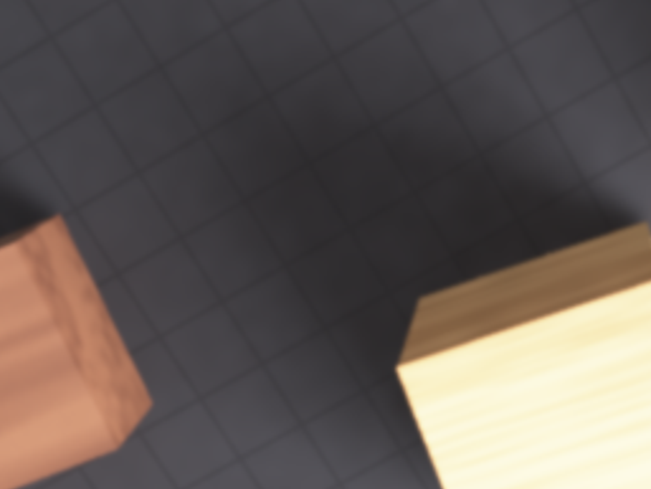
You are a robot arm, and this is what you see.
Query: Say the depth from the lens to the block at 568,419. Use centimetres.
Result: 18.0 cm
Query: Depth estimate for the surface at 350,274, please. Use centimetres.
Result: 21.5 cm
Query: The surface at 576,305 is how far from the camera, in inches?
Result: 7.0 in
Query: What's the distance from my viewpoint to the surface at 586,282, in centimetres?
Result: 18.7 cm
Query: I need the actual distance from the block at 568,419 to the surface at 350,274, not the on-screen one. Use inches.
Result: 1.8 in
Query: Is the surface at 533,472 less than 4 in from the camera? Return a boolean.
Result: False
